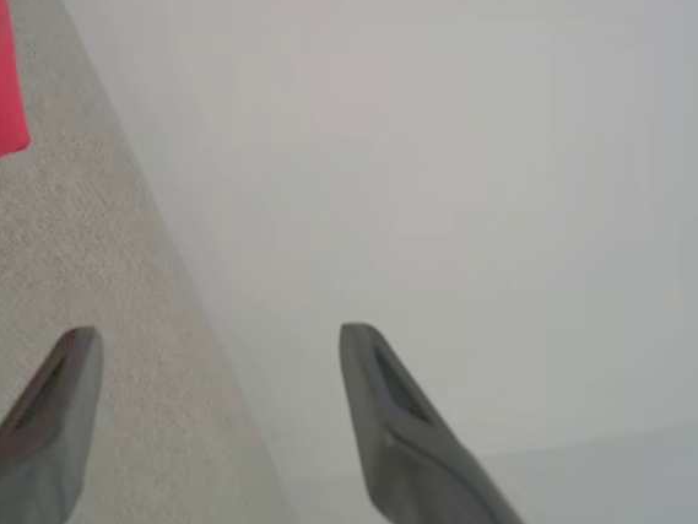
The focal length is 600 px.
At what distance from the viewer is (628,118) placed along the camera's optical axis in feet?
1.711

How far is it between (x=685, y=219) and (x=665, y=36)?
6.15 inches

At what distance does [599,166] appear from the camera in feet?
1.782

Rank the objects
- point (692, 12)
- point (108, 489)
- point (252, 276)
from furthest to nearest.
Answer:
point (252, 276)
point (692, 12)
point (108, 489)

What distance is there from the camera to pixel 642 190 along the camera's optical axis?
1.810 feet

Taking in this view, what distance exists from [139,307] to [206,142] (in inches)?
11.12

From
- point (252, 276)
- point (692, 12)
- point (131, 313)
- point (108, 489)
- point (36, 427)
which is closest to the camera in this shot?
point (36, 427)

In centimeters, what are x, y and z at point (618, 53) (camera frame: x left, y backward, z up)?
(-20.2, -49.6, 15.9)

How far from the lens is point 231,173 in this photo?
22.25 inches

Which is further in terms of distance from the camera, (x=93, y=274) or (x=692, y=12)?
(x=692, y=12)

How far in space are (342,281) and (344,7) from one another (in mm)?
258

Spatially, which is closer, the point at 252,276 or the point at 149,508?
the point at 149,508

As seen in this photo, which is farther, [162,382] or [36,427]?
[162,382]

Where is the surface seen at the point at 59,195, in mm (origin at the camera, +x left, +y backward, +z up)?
(128, -250, 29)

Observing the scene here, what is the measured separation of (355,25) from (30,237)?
0.359 metres

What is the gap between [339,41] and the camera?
50.5 centimetres

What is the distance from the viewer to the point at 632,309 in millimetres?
611

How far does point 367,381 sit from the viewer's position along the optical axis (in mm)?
91

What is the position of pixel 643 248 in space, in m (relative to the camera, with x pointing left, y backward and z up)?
(-0.251, -0.578, 0.012)

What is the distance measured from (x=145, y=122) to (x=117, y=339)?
1.081 ft

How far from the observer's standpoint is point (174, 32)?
498 mm

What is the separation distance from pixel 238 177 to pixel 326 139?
92mm

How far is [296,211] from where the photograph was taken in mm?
579
